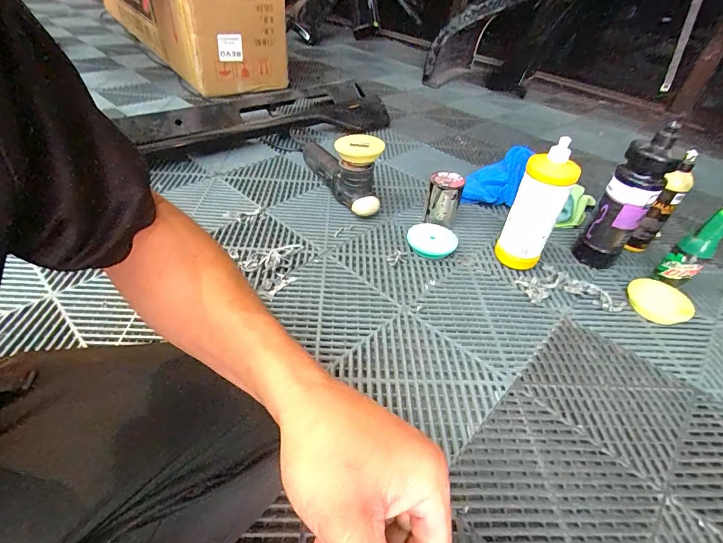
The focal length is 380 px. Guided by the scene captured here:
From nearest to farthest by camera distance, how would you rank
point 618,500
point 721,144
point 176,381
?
point 176,381, point 618,500, point 721,144

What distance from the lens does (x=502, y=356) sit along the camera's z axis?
0.58 meters

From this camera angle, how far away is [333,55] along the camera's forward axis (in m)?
2.00

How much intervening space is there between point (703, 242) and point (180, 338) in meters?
0.83

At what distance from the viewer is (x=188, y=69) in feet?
4.41

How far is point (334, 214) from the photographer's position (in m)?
0.84

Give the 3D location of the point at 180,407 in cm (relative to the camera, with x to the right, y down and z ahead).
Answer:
(-16.3, 12.2, 34.3)

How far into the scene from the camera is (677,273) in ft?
2.26

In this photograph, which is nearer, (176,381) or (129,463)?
(129,463)

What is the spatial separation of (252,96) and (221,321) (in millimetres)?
1291

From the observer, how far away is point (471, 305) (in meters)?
0.66

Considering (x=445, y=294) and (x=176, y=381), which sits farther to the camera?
(x=445, y=294)

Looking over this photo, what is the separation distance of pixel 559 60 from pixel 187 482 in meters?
2.74

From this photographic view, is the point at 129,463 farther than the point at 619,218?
No

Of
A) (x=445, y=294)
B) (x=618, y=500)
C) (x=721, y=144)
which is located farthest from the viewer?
(x=721, y=144)

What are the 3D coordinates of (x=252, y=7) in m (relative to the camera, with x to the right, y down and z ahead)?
(-0.364, -0.881, 1.269)

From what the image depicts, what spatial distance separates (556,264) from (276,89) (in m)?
1.16

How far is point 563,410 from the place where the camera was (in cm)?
52.0

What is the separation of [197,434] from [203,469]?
0.03m

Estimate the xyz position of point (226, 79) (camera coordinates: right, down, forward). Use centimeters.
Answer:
(-47.7, -67.7, 134.0)

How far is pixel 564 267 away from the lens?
76.5 cm

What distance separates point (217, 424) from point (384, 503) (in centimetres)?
20.9

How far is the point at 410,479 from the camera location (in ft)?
0.63
